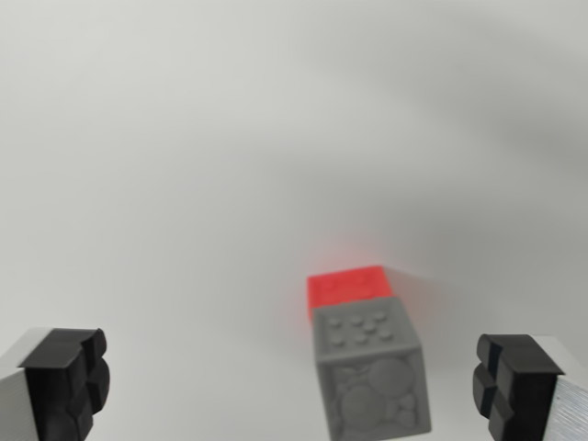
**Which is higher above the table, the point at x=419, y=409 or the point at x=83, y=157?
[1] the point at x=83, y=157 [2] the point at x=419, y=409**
[2] the point at x=419, y=409

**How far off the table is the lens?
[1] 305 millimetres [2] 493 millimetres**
[1] 305 millimetres

